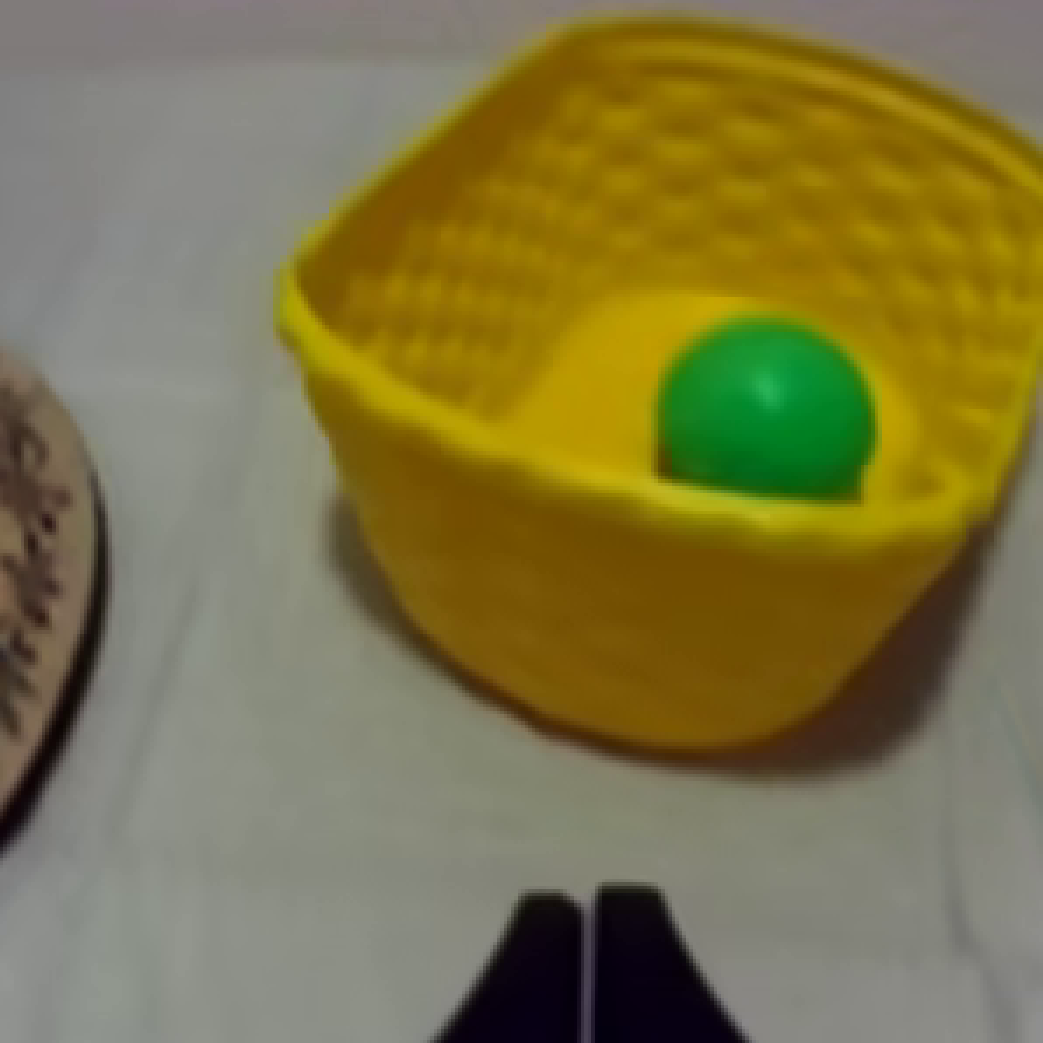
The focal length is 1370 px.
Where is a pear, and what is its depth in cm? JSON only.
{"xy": [764, 411], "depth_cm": 36.4}
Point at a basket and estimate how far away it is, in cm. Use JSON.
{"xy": [582, 593], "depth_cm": 31.0}
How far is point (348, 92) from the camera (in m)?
0.569
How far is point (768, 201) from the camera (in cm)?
45.0
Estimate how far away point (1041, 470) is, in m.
0.451
